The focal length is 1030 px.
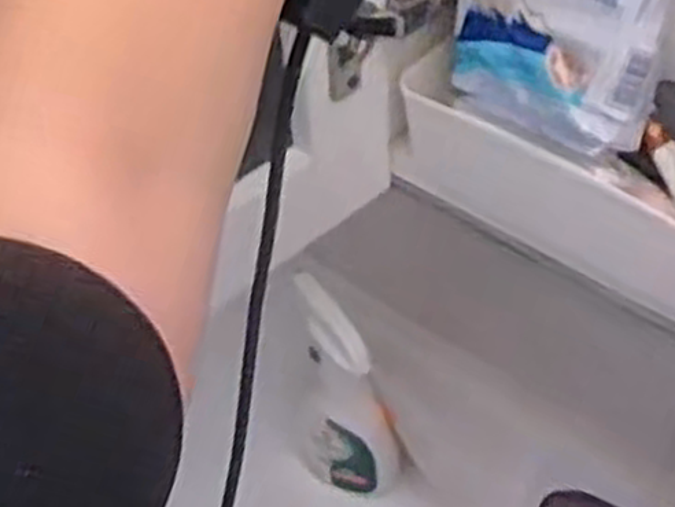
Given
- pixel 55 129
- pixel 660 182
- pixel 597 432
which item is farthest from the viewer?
pixel 597 432

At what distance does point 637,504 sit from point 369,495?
0.218 m

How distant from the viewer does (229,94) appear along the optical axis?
27.4 centimetres

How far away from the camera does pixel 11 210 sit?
240 millimetres

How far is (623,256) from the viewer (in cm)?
55.6

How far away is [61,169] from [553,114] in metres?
0.324

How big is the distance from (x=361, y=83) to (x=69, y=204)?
0.321 m

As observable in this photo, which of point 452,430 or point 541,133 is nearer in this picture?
point 541,133

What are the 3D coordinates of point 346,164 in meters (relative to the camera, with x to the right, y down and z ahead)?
(0.005, -0.049, 0.575)

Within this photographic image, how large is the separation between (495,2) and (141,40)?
12.29 inches

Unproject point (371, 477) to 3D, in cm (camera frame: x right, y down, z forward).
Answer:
(2.8, 18.6, 84.9)

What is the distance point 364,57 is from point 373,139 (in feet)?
0.181

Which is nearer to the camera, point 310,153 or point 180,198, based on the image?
point 180,198

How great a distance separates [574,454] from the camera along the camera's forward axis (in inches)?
31.78

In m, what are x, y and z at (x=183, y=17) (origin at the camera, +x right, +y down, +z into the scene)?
(-0.036, -0.055, 0.251)

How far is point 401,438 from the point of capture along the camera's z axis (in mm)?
846

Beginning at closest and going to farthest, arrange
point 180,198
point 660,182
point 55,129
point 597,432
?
1. point 55,129
2. point 180,198
3. point 660,182
4. point 597,432

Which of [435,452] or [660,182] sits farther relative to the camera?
[435,452]

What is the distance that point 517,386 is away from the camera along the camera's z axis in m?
0.817

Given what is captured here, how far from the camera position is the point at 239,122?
28.2 cm

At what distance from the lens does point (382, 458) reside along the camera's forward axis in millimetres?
848

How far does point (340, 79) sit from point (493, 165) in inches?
4.09

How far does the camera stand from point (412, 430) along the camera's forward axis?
0.844m
